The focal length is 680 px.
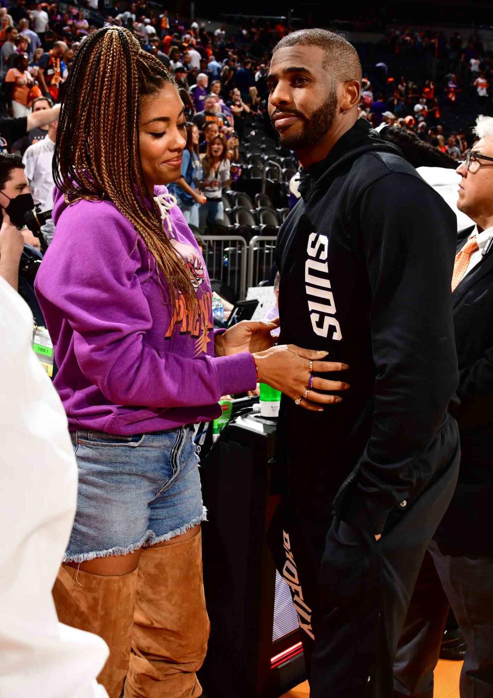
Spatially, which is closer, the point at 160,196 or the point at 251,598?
the point at 160,196

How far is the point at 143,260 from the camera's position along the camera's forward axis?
141 centimetres

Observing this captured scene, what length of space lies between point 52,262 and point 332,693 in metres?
1.06

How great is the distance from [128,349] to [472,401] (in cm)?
104

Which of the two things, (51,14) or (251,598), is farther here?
(51,14)

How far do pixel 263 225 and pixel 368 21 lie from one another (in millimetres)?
22928

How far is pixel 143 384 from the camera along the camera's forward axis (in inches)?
53.1

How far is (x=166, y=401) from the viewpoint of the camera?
139cm

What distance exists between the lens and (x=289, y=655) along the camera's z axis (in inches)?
90.3

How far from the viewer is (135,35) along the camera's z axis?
1.55 m

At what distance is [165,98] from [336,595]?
110 cm

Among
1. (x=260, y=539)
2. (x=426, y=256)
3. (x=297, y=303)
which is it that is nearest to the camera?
(x=426, y=256)

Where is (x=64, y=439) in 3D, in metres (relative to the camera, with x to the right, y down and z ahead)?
(-0.13, 0.06, 0.48)

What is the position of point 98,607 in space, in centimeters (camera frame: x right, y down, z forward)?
(-31, 55, 142)

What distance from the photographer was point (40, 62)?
1052cm

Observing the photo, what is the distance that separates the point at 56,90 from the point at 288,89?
9450 mm

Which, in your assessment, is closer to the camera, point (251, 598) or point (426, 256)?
point (426, 256)

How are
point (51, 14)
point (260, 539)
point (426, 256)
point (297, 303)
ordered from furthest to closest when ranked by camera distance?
point (51, 14) > point (260, 539) > point (297, 303) > point (426, 256)

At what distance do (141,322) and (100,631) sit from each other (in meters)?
0.67

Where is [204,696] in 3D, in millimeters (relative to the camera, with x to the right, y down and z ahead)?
(-140, 1151, 2238)

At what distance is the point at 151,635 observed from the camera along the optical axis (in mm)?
1614

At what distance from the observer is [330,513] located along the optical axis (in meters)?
1.44

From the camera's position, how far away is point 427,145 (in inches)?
98.3
